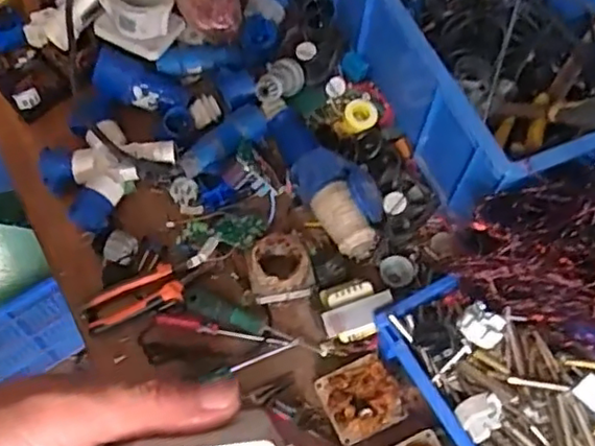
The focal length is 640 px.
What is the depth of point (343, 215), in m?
0.803
